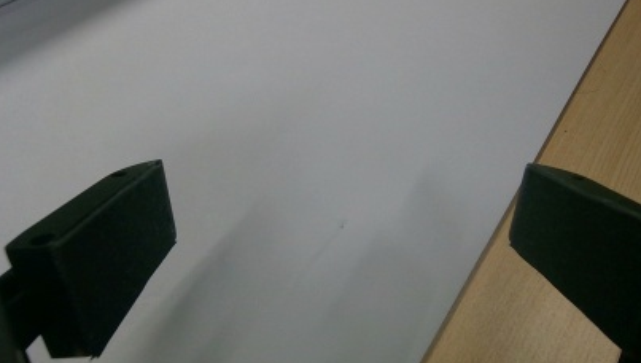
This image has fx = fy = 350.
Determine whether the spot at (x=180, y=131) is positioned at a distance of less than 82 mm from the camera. no
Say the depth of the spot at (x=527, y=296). 118 mm
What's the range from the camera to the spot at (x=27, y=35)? 166 mm
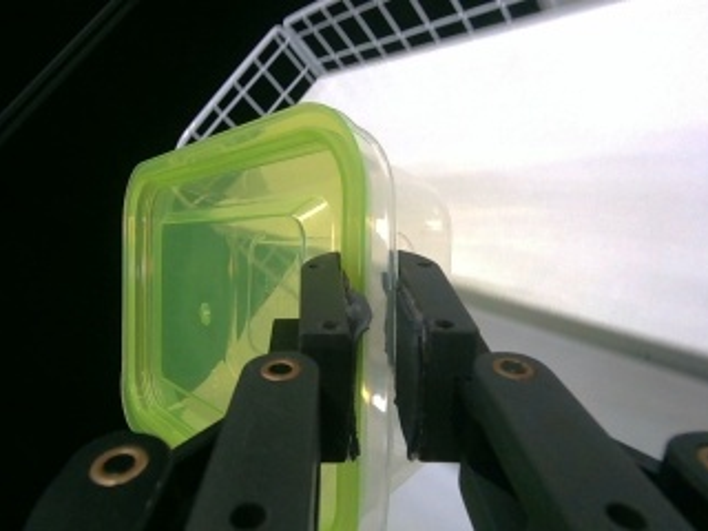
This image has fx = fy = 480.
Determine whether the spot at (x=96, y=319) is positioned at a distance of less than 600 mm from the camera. no
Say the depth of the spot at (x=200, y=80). 1140 mm
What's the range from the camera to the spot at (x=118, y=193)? 1091 mm
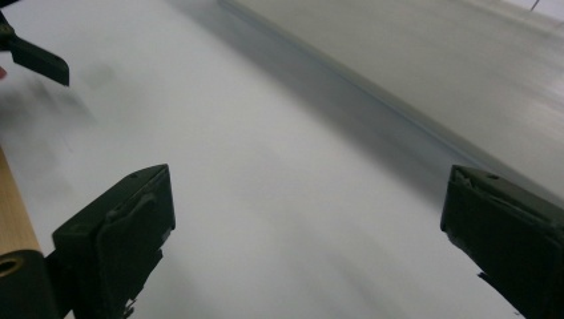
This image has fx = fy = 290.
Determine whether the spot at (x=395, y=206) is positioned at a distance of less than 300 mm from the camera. yes
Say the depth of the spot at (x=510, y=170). 172 mm
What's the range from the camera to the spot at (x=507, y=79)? 207 mm
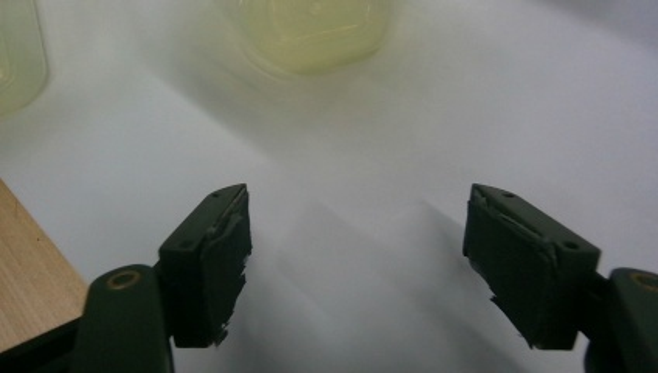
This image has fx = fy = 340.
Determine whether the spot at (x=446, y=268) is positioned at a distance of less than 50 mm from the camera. no
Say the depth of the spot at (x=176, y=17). 165 mm
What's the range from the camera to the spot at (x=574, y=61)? 138 mm
